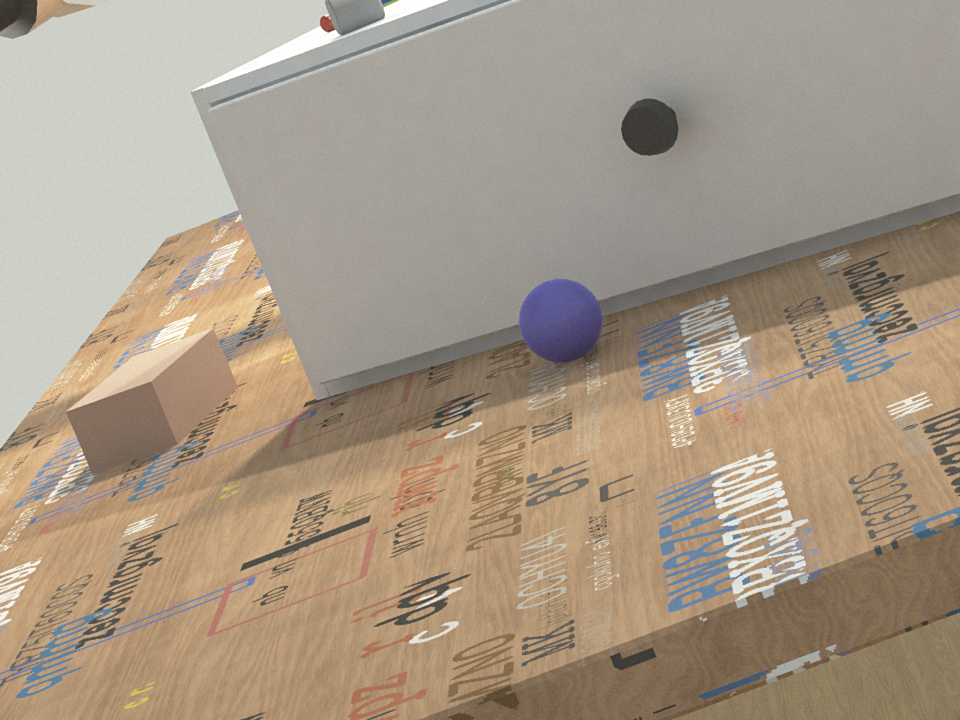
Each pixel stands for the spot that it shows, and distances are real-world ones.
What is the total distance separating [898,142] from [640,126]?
0.122m

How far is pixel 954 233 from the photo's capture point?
1.553m

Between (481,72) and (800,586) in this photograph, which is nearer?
(800,586)

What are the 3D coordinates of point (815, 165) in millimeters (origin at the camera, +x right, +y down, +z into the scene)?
(159, -92, 1614)

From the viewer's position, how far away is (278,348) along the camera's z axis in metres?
2.038

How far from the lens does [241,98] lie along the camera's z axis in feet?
5.716

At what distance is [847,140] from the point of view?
160.2cm

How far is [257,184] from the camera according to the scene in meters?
1.754

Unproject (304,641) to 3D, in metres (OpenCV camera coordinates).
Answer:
(-0.065, 0.105, 1.267)

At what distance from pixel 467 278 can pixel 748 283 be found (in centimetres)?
15.9

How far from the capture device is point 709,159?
64.45 inches

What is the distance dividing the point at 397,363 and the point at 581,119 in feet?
0.606

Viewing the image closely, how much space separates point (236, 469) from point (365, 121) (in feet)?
0.615

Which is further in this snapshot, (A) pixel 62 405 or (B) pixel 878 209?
(A) pixel 62 405

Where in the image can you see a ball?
(560, 320)

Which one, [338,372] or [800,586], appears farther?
[338,372]

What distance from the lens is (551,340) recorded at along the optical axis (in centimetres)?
159.7

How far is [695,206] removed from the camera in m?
1.648
